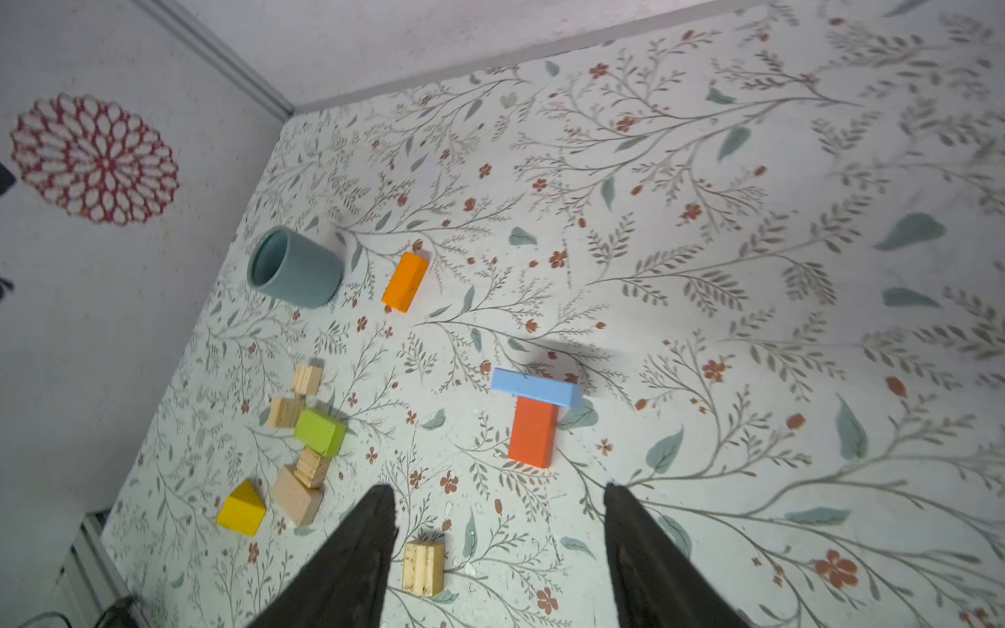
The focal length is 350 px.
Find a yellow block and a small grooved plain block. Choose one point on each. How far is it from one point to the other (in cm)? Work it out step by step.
Yellow block: pixel (242, 513), depth ~ 37.5 cm
Small grooved plain block: pixel (424, 554), depth ~ 27.0 cm
Offset across the image ~ 22.0 cm
Depth offset = 37.5 - 27.0 = 10.5 cm
Distance = sqrt(offset across the image**2 + depth offset**2) = sqrt(22.0**2 + 10.5**2) = 24.4 cm
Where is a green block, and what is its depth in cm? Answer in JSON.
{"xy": [319, 433], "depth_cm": 36.0}
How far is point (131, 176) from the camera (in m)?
0.557
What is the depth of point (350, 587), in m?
0.069
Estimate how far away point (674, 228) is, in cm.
27.2
